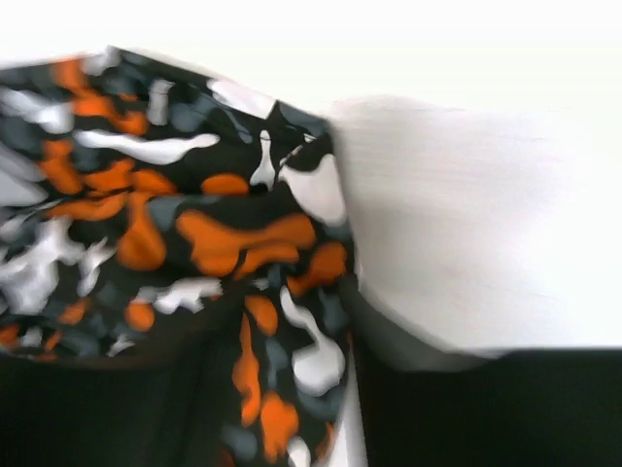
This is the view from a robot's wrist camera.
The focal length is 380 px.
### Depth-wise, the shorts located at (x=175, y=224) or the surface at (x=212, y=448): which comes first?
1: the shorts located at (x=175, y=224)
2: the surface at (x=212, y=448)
2

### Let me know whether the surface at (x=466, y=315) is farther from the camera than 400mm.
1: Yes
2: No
2

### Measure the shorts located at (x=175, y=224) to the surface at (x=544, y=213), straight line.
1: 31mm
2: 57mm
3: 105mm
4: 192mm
4

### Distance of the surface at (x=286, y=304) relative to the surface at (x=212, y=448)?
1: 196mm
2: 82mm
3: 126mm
3

